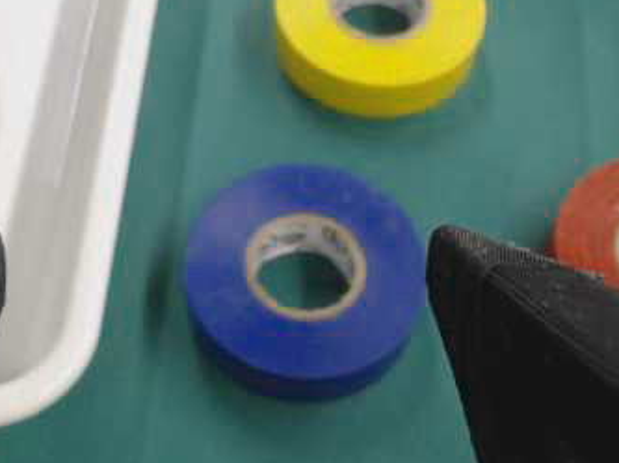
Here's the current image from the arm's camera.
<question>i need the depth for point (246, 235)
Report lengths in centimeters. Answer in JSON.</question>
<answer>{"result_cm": 36.7}</answer>
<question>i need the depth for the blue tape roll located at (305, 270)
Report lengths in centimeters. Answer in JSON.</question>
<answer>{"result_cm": 38.3}</answer>
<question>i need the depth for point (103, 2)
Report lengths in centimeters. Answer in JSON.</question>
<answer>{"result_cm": 42.7}</answer>
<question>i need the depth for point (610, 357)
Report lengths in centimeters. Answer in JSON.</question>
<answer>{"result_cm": 10.9}</answer>
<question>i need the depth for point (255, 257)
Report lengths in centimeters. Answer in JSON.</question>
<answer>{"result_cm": 36.9}</answer>
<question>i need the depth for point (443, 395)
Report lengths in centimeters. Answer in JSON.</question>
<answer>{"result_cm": 36.5}</answer>
